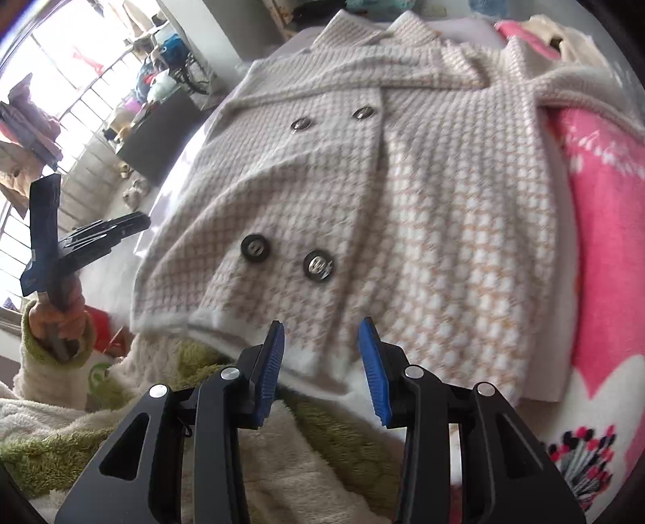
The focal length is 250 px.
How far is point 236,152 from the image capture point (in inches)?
10.31

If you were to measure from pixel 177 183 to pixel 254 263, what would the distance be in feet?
0.868

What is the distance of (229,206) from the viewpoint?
220 mm

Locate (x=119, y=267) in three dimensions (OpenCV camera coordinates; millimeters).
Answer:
(-1295, 7, 1216)

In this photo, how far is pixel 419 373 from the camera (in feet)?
0.243

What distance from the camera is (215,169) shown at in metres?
0.266

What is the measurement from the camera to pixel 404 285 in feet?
0.541

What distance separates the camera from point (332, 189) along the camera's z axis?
7.70 inches

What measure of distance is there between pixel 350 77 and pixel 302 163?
0.142 m

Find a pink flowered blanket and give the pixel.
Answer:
(600,241)

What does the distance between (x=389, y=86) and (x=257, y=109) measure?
184 millimetres

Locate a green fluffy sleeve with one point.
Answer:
[60,355]

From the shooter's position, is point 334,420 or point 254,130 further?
point 254,130

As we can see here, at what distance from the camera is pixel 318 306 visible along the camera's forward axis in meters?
0.177

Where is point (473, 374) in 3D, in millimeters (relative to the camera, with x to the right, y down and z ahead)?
(97, 68, 124)

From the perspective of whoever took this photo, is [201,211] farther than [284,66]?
No

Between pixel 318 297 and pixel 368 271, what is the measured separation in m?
0.041

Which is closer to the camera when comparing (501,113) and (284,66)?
(501,113)

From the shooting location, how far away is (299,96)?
0.263 metres
